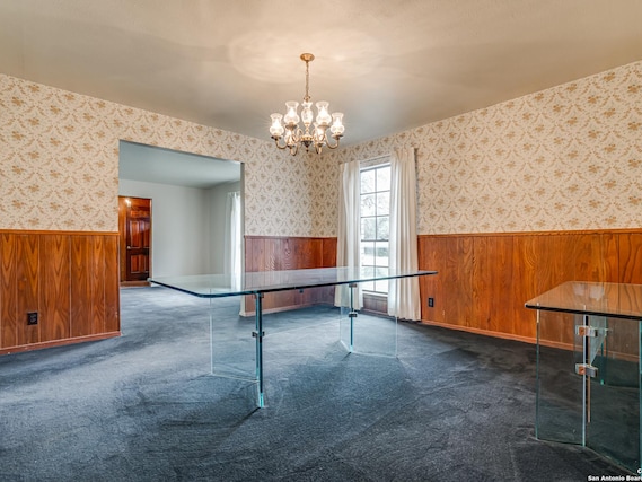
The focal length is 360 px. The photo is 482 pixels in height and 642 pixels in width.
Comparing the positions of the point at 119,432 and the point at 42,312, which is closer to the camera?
the point at 119,432

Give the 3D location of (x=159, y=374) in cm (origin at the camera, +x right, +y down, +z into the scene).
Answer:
(-120, 99, 268)

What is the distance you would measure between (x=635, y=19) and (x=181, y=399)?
378 centimetres

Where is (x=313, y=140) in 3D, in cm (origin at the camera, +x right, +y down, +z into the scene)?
(-6, -79, 282)

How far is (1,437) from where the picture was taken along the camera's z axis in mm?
1787

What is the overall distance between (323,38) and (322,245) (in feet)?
11.2

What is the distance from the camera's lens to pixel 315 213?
5.61m

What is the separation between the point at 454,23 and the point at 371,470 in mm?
2616

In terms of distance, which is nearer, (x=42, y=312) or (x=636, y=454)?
(x=636, y=454)

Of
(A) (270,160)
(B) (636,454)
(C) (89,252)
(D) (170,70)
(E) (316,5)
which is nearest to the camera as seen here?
(B) (636,454)

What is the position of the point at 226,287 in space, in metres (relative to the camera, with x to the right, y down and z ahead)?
(-0.53, 0.26, 2.00)

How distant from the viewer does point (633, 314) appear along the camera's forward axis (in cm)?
138

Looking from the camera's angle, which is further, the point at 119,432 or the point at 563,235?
the point at 563,235

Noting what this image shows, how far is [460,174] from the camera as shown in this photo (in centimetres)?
403

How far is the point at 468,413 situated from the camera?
2.03m

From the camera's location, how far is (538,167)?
11.3 ft

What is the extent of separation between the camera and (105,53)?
271cm

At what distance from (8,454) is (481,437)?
2.23 m

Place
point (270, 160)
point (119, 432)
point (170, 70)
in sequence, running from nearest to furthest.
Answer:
point (119, 432) < point (170, 70) < point (270, 160)

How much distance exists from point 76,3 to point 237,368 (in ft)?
8.60

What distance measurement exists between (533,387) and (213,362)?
92.0 inches

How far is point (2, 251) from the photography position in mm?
3129

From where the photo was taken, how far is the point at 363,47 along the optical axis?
2.62m
